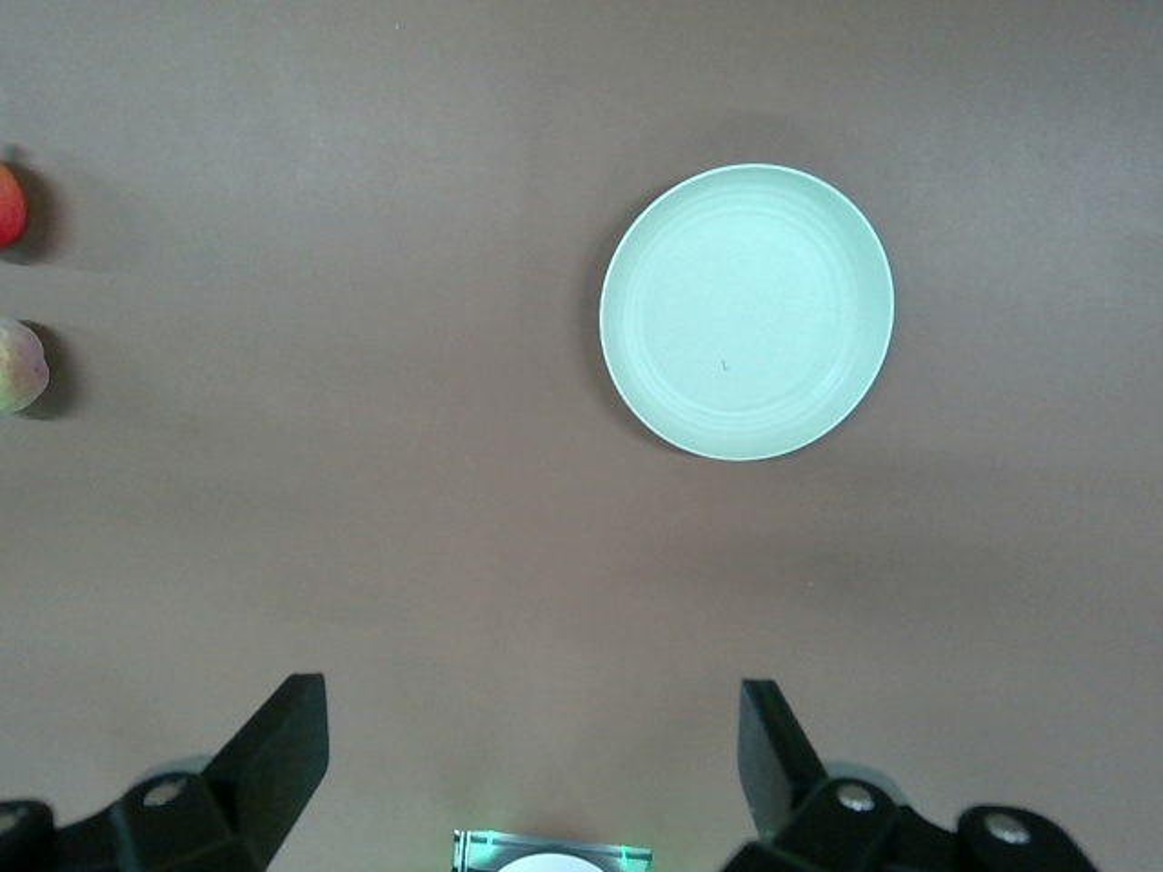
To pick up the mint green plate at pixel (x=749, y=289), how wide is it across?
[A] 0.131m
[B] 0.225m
B
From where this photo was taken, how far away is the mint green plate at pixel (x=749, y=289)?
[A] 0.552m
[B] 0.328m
A
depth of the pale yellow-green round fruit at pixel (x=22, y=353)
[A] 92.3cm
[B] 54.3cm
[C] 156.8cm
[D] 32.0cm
B
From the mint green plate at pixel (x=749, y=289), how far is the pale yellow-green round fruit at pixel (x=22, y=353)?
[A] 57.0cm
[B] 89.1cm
A
